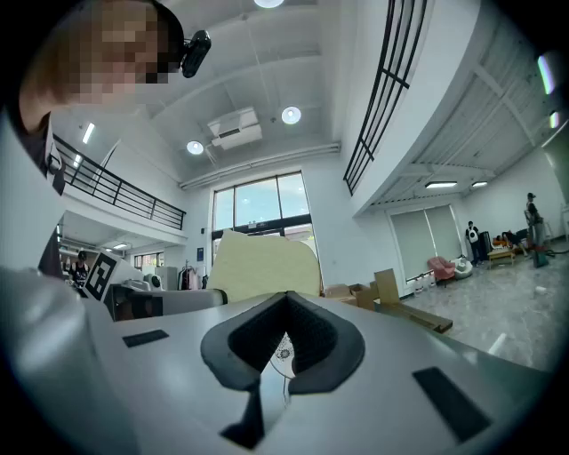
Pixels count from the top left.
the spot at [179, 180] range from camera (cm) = 443.8
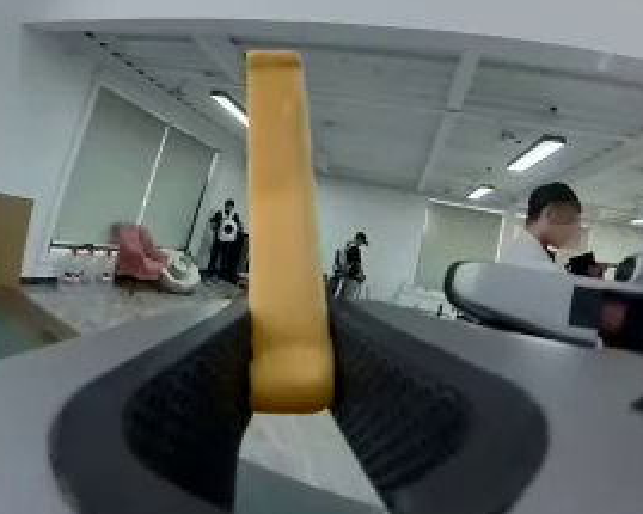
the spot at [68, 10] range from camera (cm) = 208.5
